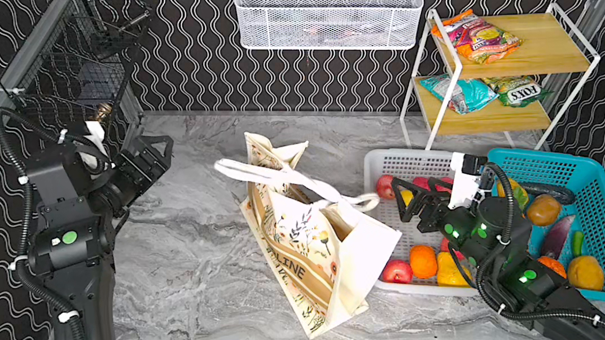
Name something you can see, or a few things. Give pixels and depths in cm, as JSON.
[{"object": "cream canvas grocery bag", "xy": [324, 264], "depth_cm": 74.6}, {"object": "white wooden two-tier shelf", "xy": [471, 87], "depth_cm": 101.7}, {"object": "brown potato", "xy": [543, 210], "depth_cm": 96.6}, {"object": "teal plastic basket", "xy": [583, 178], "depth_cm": 101.1}, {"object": "dark green cucumber", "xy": [565, 197], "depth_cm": 100.4}, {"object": "green white snack bag", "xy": [514, 92], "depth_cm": 101.7}]
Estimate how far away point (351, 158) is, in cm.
113.8
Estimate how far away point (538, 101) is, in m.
1.030
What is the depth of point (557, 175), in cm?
102.6
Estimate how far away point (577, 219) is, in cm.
99.6
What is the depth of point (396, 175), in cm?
104.3
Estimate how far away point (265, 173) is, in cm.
74.6
